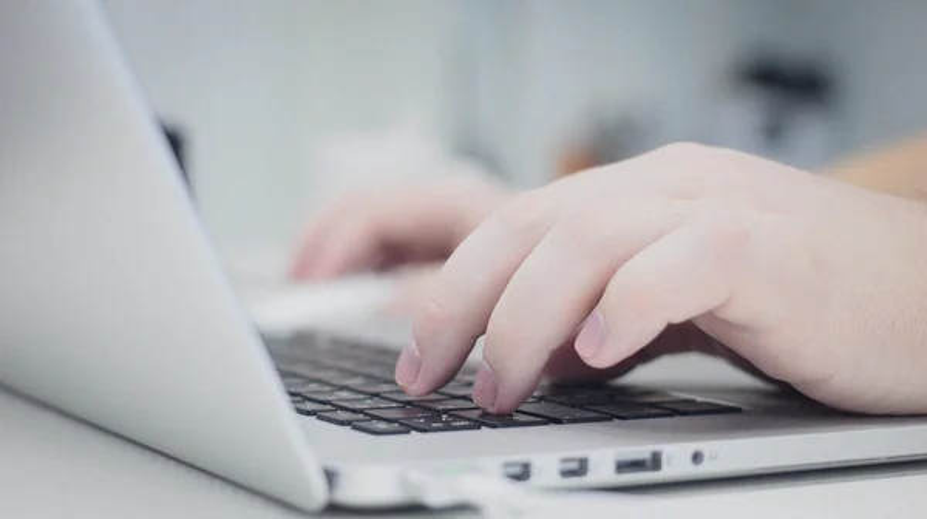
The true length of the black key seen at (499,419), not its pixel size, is 2.5 centimetres.
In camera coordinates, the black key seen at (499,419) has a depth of 52.2 centimetres.
